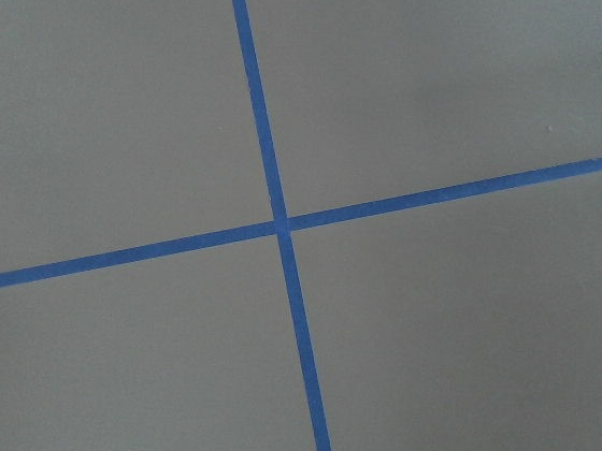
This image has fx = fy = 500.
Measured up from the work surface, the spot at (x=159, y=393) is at 0.0 cm.
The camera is 36.5 cm above the work surface.
